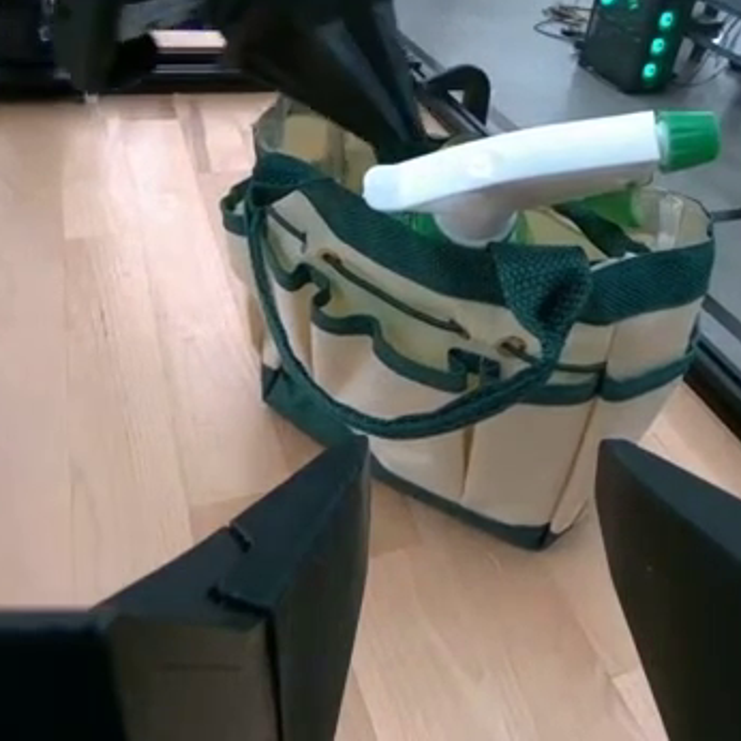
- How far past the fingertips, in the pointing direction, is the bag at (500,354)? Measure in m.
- Still 0.117m.
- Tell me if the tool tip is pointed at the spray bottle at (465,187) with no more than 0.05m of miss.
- yep
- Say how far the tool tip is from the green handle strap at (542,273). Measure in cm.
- 10.5cm in a straight line.
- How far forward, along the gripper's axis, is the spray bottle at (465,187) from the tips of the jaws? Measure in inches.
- Looks like 3.4in.
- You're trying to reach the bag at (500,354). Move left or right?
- Right, judging by the image.
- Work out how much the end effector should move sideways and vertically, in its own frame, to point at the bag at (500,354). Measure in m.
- Move the gripper 0.012m right and 0.023m down.
